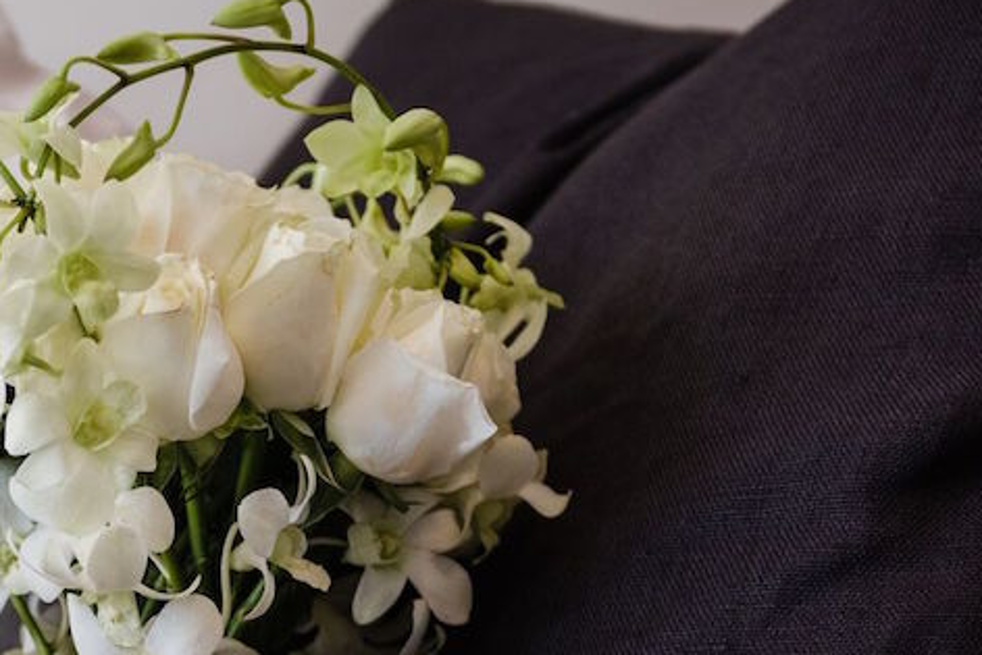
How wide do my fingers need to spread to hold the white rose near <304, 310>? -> Roughly 38 millimetres.
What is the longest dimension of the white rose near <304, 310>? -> Roughly 56 millimetres.
